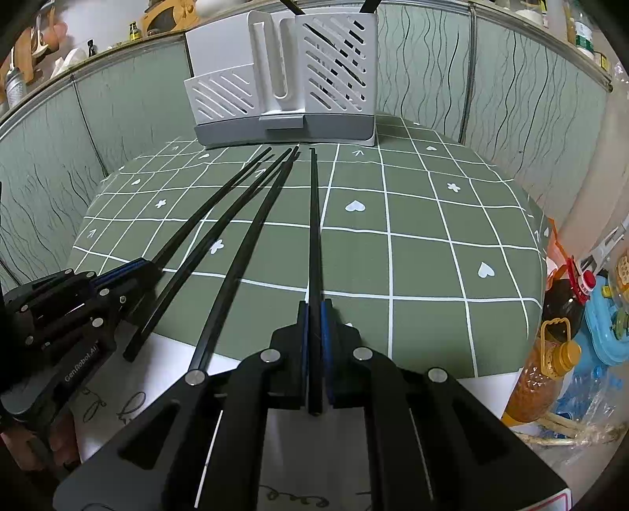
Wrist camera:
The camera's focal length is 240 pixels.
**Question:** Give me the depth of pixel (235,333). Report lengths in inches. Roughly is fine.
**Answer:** 5 inches

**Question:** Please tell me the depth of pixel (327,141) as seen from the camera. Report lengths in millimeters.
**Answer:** 270 millimeters

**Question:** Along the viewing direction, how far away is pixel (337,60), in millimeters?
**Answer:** 192 millimeters

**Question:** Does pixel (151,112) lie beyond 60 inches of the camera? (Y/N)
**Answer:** N

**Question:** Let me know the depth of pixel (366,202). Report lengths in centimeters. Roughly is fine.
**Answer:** 19 centimeters

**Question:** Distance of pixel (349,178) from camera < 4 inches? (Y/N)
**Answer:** N

